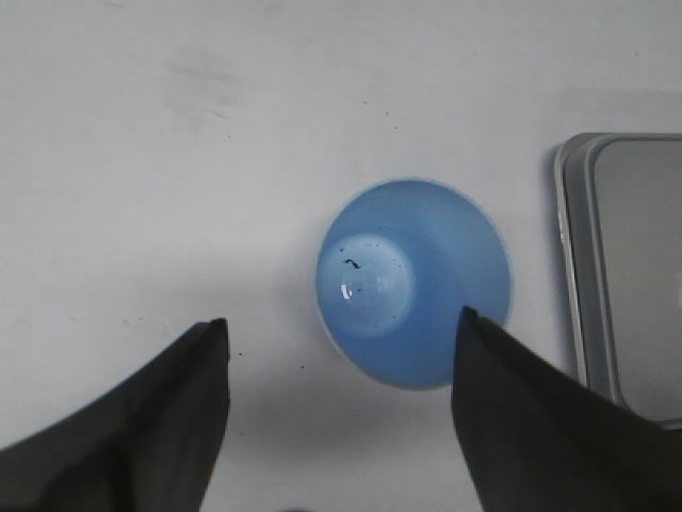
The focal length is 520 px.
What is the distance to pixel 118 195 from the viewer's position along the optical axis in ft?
0.826

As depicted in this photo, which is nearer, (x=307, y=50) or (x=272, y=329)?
(x=272, y=329)

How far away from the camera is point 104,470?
6.5 centimetres

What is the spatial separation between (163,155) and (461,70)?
0.556 feet

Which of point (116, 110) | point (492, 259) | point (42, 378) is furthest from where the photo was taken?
point (116, 110)

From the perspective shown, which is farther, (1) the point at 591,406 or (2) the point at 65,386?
(2) the point at 65,386

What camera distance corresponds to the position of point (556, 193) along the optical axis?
29.6 cm

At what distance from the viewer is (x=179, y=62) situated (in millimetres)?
267

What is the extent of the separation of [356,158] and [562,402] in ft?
0.692

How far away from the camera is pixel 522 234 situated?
0.290 metres

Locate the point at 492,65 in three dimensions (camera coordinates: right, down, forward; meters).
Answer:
(0.087, -0.096, 0.302)

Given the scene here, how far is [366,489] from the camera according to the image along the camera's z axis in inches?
10.00

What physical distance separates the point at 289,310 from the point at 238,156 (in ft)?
0.270

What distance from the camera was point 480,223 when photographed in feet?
0.698

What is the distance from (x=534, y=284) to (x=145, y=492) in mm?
251

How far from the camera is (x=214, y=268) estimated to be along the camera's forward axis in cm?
25.5

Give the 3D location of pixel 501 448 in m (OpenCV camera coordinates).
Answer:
(0.028, 0.038, 0.093)

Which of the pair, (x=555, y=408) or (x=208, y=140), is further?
(x=208, y=140)

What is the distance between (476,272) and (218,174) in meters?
0.134

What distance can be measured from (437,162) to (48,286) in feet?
0.662

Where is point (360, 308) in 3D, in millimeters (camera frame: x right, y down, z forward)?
(10, 39, 264)

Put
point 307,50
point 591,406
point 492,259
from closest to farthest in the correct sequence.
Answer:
point 591,406, point 492,259, point 307,50

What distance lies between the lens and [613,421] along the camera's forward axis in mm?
73
